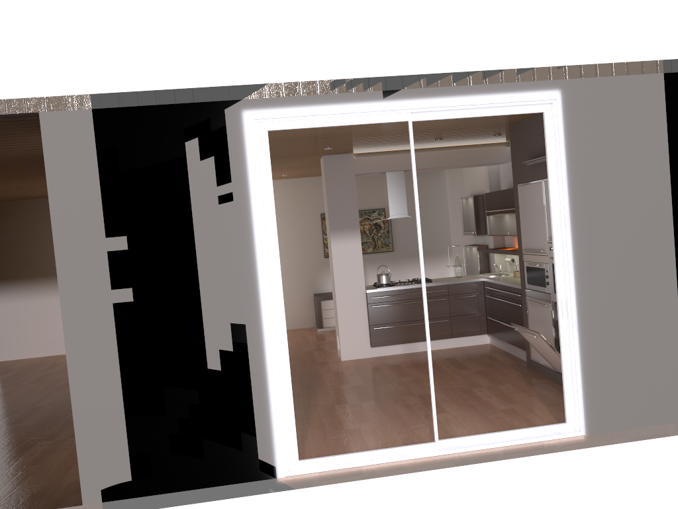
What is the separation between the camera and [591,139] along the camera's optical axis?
14.5ft

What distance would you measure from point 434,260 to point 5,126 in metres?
7.90

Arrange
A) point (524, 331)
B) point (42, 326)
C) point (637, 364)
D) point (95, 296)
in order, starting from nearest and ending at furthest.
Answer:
point (95, 296)
point (637, 364)
point (524, 331)
point (42, 326)

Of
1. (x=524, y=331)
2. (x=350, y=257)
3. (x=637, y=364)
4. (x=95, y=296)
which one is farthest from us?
(x=350, y=257)

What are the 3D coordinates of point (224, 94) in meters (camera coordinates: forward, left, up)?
(4.08, 0.79, 1.11)

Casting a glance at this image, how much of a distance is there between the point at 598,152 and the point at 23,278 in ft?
30.5

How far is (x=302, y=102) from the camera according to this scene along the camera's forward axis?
4.15 m

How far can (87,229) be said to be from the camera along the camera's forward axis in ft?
13.1

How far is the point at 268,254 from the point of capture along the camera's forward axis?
4177 mm

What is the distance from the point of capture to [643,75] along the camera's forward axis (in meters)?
4.45

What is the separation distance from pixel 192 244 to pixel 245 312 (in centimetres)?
61

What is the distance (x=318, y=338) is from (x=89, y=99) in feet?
20.3

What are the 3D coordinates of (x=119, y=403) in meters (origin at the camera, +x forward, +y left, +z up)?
(4.07, 1.52, -1.03)

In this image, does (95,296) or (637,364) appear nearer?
(95,296)

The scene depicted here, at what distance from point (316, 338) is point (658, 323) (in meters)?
5.80

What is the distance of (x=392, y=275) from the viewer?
10.8 m

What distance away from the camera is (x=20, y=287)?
10.0 metres

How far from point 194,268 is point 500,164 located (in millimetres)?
5494

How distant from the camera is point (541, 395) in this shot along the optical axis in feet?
18.3

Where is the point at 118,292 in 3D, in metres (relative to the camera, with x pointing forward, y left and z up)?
(4.04, 1.52, -0.26)

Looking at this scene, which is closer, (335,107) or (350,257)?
(335,107)

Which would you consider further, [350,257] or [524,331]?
[350,257]

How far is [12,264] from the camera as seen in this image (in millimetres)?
9987
